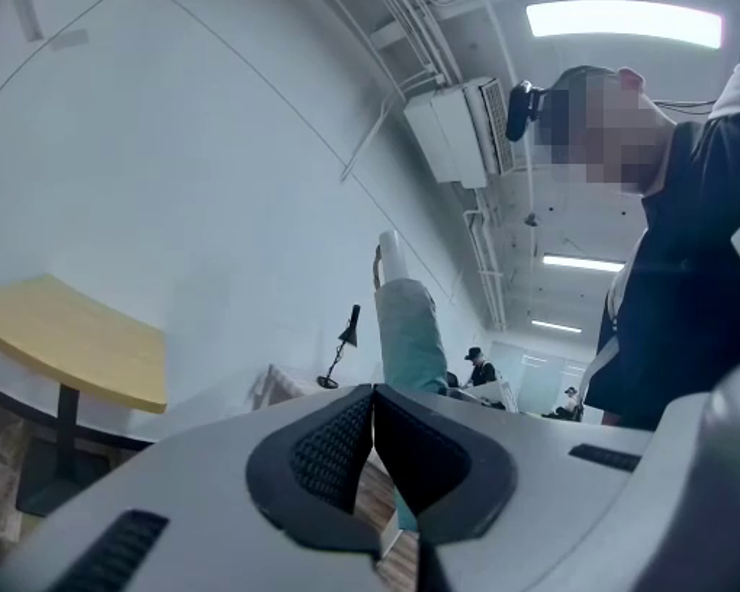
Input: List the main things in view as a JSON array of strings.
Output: ["gripper", "yellow-topped table", "black desk lamp", "teal and white cylindrical object", "people", "white wall-mounted unit", "ceiling lights", "pipes"]
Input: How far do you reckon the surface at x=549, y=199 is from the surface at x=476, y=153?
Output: approximately 1.6 m
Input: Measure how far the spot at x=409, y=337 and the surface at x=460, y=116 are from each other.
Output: approximately 1.8 m
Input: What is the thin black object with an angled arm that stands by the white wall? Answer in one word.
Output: Lamp
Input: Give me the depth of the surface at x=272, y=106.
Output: approximately 0.9 m
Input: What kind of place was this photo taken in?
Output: It is an indoor room with white walls, exposed ceiling pipes and long bright ceiling lights.
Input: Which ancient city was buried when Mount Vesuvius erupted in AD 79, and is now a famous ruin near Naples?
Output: Pompeii
